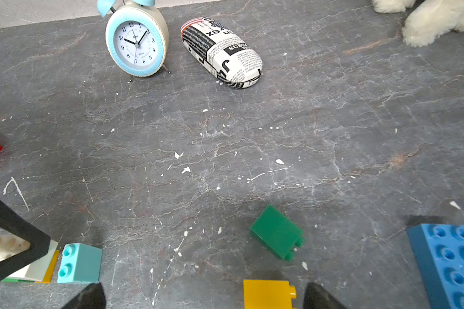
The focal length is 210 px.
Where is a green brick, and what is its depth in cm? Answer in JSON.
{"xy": [275, 230], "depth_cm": 20.1}
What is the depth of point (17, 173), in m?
0.301
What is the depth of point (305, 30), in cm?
33.8
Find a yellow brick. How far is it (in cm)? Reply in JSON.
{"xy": [267, 295], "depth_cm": 17.9}
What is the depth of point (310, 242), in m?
0.206
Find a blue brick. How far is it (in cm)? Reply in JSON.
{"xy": [80, 263], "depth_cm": 19.8}
